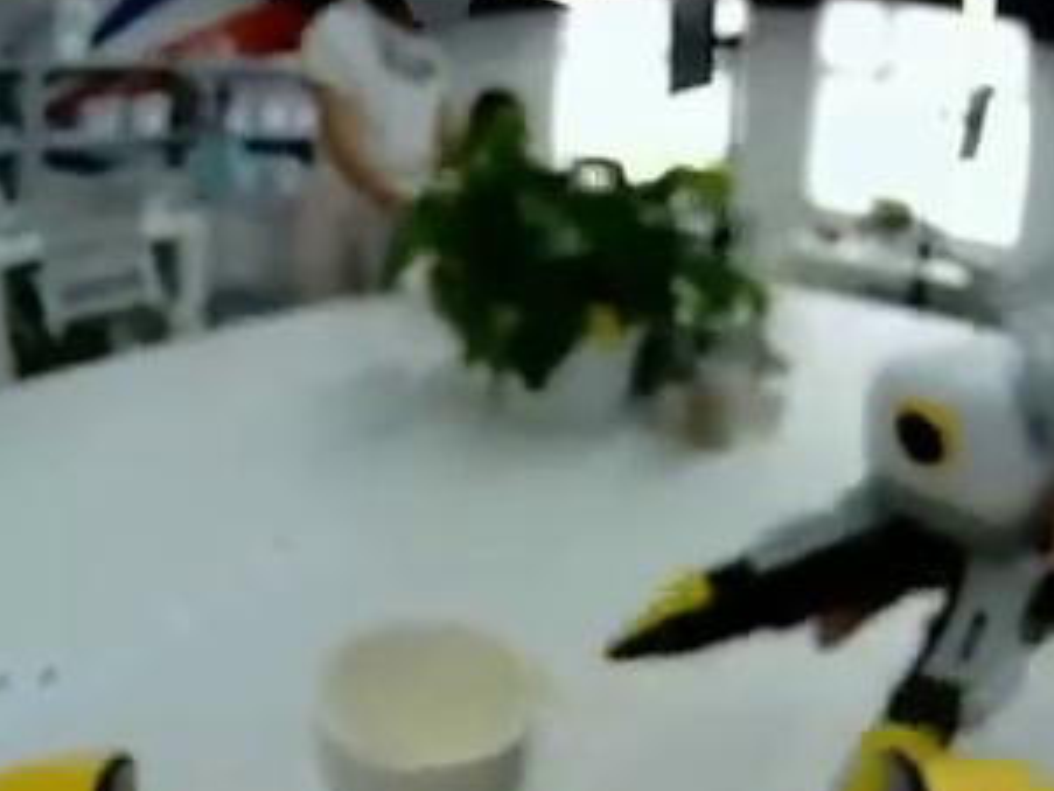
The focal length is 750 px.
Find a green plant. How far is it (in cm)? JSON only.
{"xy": [548, 257], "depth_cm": 62.6}
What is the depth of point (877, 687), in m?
0.389
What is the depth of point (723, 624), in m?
0.281
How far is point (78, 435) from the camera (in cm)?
69.5
